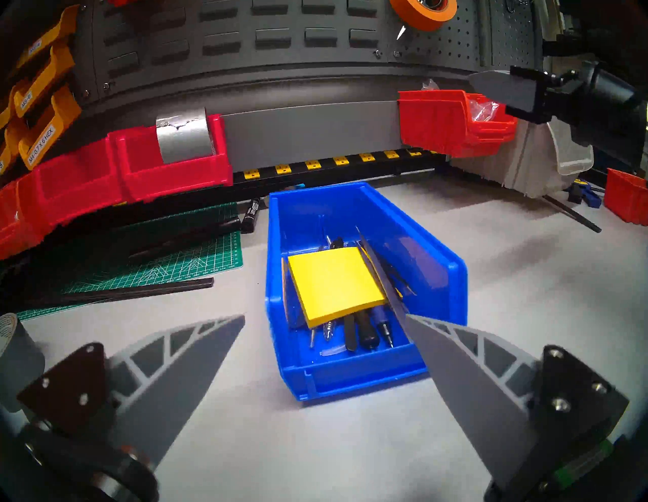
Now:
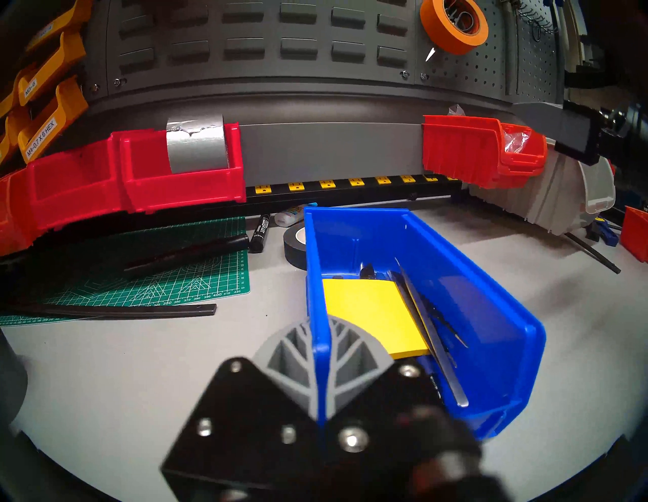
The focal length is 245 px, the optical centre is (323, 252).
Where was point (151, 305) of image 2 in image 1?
[155, 284]
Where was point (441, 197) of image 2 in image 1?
[425, 170]
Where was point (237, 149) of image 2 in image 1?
[220, 138]
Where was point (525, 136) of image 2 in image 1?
[494, 104]
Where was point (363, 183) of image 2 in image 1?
[347, 162]
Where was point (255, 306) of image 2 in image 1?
[247, 277]
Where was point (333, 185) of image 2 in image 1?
[319, 166]
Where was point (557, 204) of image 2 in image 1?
[530, 168]
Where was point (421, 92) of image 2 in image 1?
[395, 69]
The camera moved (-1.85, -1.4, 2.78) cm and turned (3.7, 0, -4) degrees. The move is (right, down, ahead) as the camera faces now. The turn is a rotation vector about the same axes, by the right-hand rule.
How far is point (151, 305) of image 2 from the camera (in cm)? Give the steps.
Same point in image 1: (155, 284)
Lens distortion: too large to triangulate
Depth by eye ≈ 22.6 cm
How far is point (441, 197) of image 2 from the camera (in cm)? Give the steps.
Same point in image 1: (425, 170)
Lens distortion: small
With the camera's turn undone = (425, 170) rotated by (-3.7, 0, 4) degrees = (428, 194)
Shift in x = 428 − 441 = -13 px
Pixels from centre = 428 − 323 = 105 px
Depth = (focal length × move right − pixels from centre × move ahead) ÷ shift = (245 × (-1.85) − 105 × 2.78) ÷ (-13) = (-453.25 − 291.9) ÷ (-13) = -745.15 ÷ (-13) = 57.3 cm
